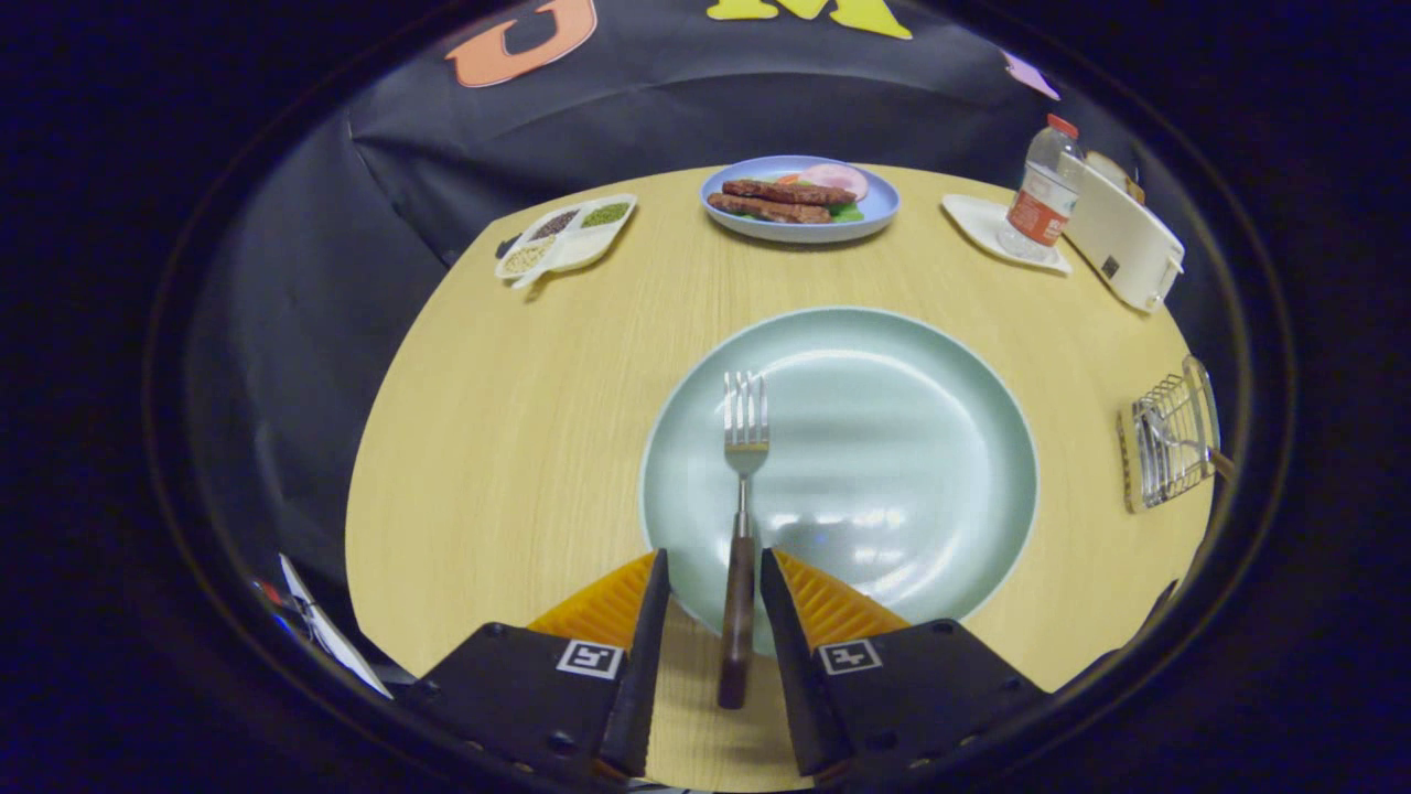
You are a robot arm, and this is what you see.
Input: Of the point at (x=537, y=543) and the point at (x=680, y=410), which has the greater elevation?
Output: The point at (x=680, y=410).
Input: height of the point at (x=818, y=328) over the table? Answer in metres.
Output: Approximately 0.023m.
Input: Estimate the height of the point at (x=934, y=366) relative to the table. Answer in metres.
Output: Approximately 0.021m.
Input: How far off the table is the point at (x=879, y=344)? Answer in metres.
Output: Approximately 0.019m.
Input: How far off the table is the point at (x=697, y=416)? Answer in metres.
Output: Approximately 0.019m.
